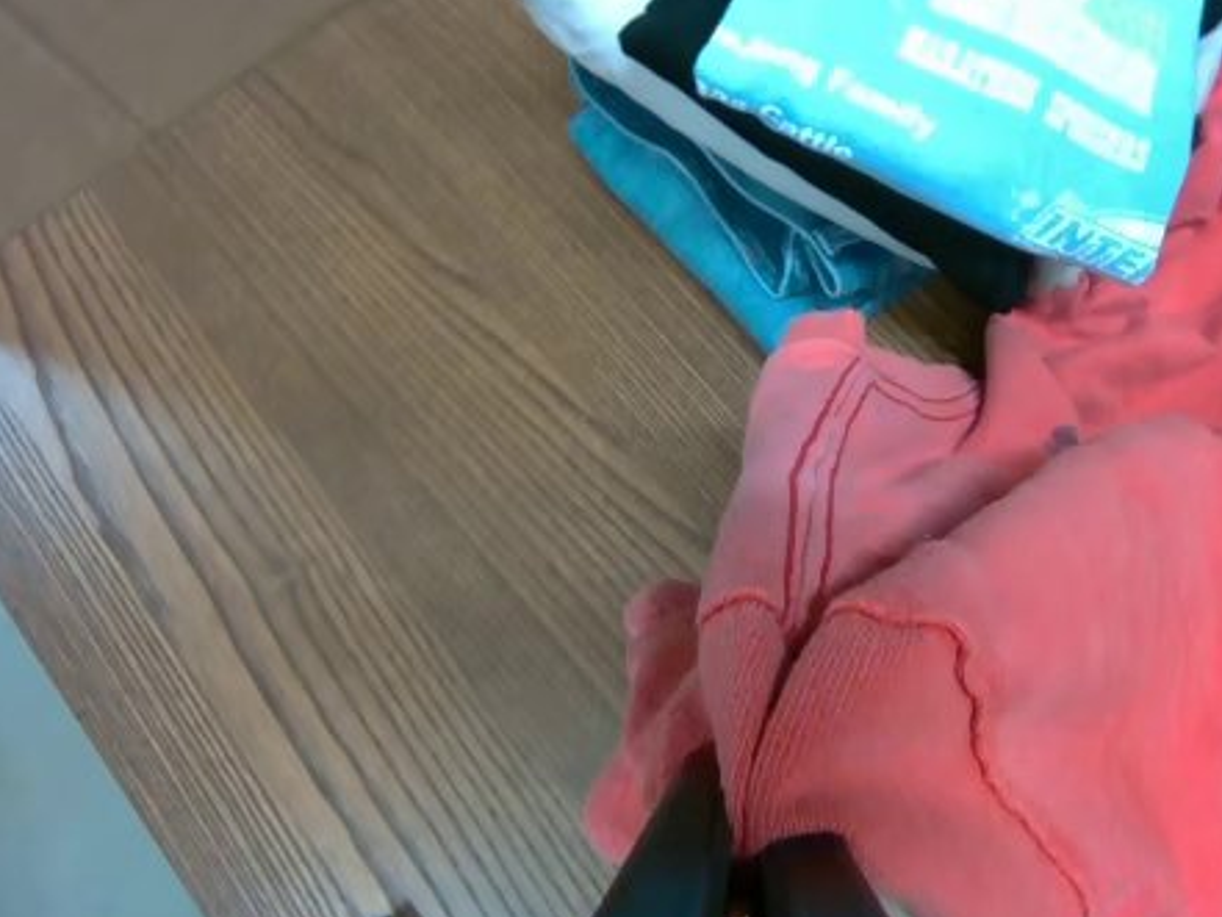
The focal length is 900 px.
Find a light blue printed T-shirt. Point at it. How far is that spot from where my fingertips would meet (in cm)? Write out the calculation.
Where the fingertips would meet: at (740, 800), depth ~ 9.5 cm
Light blue printed T-shirt: at (987, 90), depth ~ 30.1 cm
Ahead = object depth - fingertip depth = 30.1 - 9.5 = 20.6 cm
Right of the fingertips ~ 8.1 cm
Down from the fingertips ~ -16.5 cm
Distance = sqrt(ahead**2 + right**2 + down**2) = sqrt(20.6**2 + 8.1**2 + (-16.5)**2) = 27.6 cm
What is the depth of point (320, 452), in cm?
42.7
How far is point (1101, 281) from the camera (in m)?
0.380
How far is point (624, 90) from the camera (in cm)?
38.9
